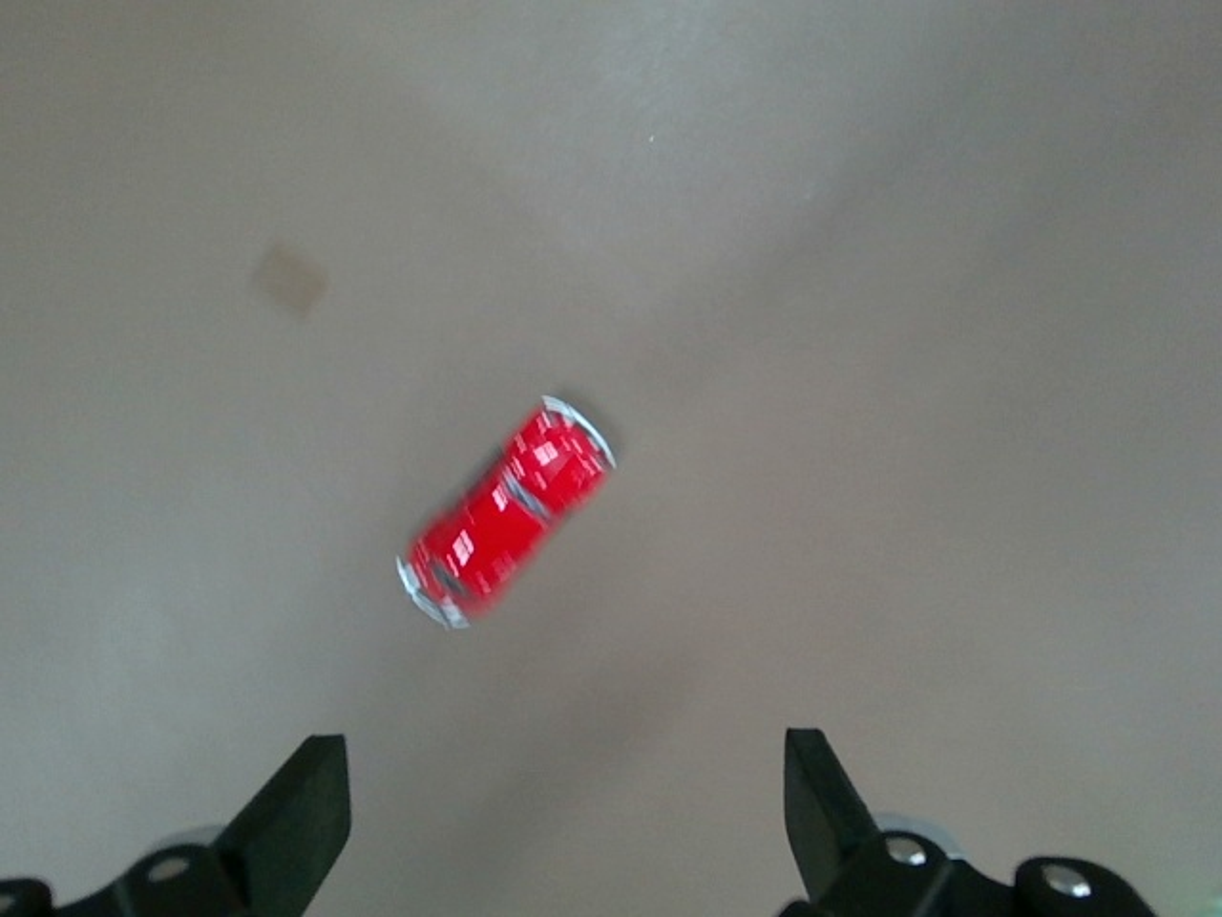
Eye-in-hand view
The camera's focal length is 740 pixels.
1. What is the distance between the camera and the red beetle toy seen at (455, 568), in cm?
34.8 centimetres
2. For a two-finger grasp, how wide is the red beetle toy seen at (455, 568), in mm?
42 millimetres
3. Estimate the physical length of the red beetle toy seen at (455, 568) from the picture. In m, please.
0.121 metres
